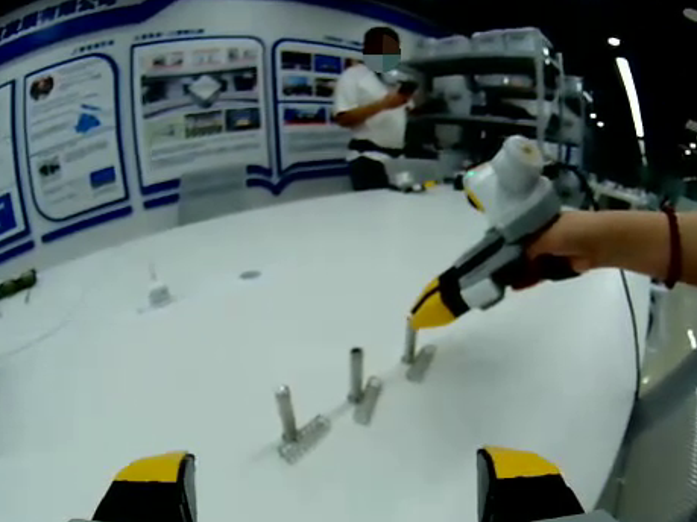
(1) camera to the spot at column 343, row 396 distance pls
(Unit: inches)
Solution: About 11.5 inches.
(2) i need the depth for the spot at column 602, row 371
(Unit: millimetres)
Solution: 295 millimetres.
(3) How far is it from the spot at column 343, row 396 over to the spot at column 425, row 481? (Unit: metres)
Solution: Somewhere around 0.119 metres.
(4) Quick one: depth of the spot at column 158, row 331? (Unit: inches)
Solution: About 15.7 inches.
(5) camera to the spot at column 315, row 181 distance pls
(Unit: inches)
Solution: About 103.4 inches from the camera.
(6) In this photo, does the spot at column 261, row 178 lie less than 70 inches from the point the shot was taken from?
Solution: no
